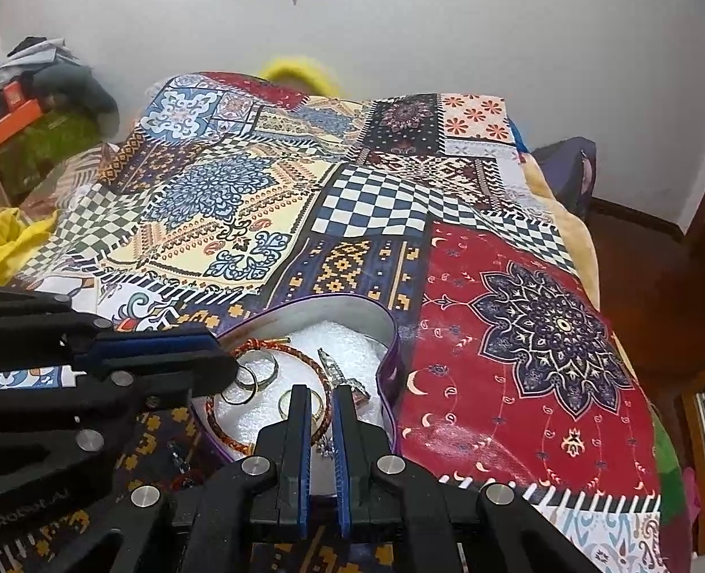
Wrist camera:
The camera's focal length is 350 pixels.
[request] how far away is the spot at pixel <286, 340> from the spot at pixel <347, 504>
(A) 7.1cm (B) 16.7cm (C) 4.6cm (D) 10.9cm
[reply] D
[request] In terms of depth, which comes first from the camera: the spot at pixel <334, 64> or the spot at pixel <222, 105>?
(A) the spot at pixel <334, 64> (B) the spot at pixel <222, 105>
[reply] B
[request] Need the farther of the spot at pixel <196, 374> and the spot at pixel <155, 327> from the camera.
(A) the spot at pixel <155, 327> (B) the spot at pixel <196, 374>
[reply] A
